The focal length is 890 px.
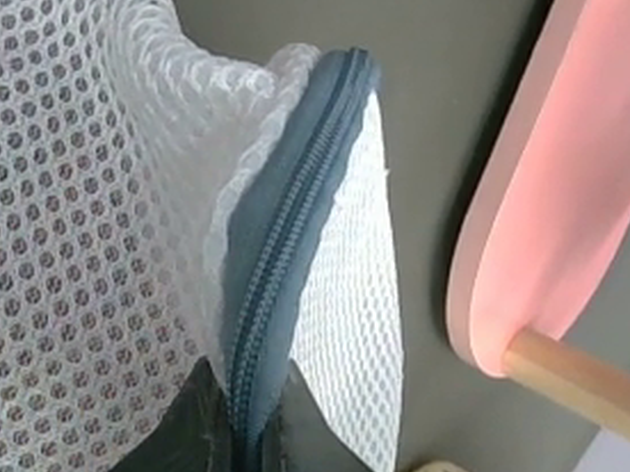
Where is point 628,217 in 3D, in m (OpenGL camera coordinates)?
(0.190, 0.011, -0.561)

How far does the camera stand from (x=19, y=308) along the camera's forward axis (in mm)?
172

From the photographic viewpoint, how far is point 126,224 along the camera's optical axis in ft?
0.577

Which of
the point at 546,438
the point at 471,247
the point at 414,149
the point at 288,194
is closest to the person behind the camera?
the point at 288,194

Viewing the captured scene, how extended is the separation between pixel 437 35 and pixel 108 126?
228 mm

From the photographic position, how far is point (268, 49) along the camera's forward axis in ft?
0.996

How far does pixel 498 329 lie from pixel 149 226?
33.4 cm

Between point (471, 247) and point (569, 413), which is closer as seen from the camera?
point (471, 247)

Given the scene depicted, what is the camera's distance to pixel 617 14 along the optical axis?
1.423 ft

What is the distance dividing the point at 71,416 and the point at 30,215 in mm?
41

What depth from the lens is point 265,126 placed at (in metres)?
0.134

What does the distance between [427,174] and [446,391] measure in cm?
16.6

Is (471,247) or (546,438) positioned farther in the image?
(546,438)

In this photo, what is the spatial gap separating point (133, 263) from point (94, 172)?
0.020 metres

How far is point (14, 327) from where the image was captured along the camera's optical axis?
17.2 cm

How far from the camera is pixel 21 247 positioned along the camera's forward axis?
174mm

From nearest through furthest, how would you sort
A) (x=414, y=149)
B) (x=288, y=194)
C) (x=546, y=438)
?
(x=288, y=194) → (x=414, y=149) → (x=546, y=438)

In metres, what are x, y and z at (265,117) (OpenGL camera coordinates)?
(-0.008, 0.018, -0.138)

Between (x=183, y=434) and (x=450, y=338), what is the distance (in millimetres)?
377

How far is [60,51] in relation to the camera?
0.580 feet

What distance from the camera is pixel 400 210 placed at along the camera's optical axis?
0.410 m

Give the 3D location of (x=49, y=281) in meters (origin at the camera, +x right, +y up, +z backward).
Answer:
(-0.053, -0.009, -0.174)
